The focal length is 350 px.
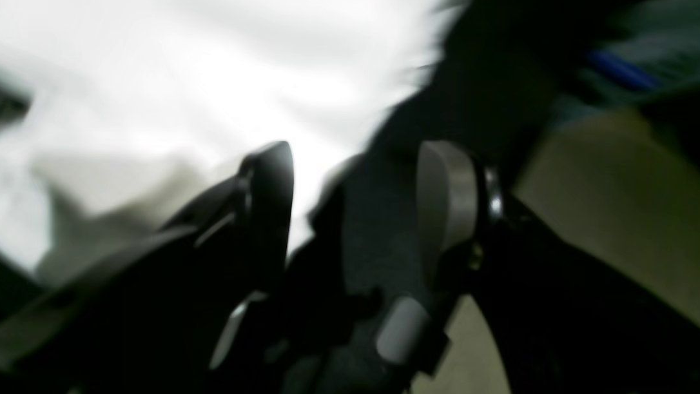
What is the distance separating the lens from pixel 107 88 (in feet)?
0.47

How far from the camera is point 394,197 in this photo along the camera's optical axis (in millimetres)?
180

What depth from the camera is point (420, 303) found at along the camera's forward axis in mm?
179

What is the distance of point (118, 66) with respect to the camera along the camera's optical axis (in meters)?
0.15

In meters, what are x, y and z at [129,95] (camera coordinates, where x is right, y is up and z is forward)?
(-0.091, 0.042, 0.147)

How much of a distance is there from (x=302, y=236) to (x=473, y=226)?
9.7 centimetres

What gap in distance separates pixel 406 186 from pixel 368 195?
2.2cm

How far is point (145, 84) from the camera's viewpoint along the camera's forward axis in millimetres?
150

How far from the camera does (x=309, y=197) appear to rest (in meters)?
0.17

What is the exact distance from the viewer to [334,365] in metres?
0.16

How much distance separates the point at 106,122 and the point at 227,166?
0.05 m

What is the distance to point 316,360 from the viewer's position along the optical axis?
159mm

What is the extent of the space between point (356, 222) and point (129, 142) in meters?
0.10

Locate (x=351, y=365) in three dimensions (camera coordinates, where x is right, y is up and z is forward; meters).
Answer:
(0.001, -0.078, 0.164)

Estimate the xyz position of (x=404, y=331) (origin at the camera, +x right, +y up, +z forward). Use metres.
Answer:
(0.027, -0.067, 0.175)

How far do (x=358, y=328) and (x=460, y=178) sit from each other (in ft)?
0.36

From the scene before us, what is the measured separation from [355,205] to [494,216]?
0.327 ft

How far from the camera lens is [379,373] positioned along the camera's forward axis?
0.17 meters
